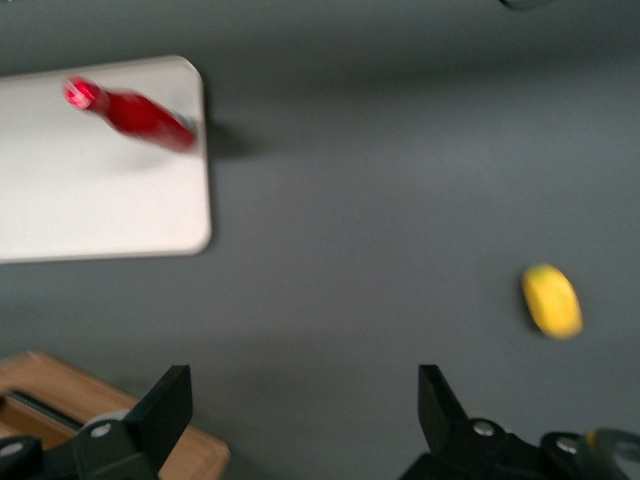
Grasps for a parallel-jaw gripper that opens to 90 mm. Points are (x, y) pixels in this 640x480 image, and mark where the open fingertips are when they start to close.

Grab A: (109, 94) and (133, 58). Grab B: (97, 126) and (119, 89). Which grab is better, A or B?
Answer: B

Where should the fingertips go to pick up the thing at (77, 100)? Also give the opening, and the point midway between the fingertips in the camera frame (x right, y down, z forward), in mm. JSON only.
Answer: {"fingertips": [[95, 128], [119, 84]], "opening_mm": 51, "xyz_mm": [-223, -138, 392]}

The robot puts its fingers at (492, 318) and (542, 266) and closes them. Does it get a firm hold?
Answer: No

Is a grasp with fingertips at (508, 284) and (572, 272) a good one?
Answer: Yes

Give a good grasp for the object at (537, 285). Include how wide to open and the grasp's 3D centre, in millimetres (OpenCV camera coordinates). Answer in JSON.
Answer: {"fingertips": [[510, 311], [583, 288]], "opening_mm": 88, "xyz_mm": [266, 72, 460]}

